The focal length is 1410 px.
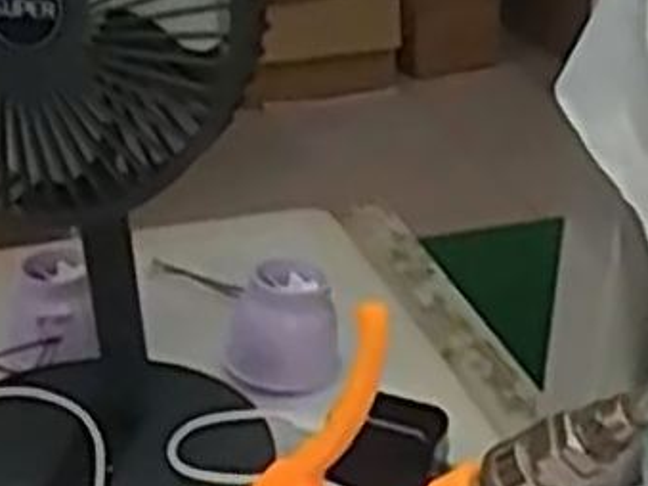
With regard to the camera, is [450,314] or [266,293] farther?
[450,314]

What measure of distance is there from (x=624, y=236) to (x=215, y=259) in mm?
338

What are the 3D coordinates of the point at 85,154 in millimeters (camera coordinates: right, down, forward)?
(-91, -34, 535)

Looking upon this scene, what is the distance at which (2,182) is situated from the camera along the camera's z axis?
0.552m

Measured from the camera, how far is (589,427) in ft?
1.307

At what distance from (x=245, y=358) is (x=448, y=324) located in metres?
0.124

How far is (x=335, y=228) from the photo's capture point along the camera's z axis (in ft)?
2.868

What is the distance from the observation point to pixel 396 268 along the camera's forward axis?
0.816m

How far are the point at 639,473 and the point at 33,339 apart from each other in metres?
0.298

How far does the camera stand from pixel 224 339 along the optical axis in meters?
0.731

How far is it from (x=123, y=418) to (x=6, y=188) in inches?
4.83

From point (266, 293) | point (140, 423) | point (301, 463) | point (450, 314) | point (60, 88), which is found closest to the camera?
point (301, 463)

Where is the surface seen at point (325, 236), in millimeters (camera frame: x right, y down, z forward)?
(1, -4, 867)

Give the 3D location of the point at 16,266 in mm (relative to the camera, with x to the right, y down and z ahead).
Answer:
(-159, 12, 720)

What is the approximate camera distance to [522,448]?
41.4 centimetres

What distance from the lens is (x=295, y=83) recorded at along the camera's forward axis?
2.836 metres

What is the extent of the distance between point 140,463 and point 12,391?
0.083 m

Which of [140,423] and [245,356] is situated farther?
[245,356]

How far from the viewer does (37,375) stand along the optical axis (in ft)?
2.196

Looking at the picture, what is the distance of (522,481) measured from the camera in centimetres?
41.9

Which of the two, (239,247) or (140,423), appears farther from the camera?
(239,247)

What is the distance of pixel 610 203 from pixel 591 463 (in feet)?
0.517

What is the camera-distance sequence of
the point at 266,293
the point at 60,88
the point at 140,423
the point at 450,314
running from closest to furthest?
the point at 60,88, the point at 140,423, the point at 266,293, the point at 450,314
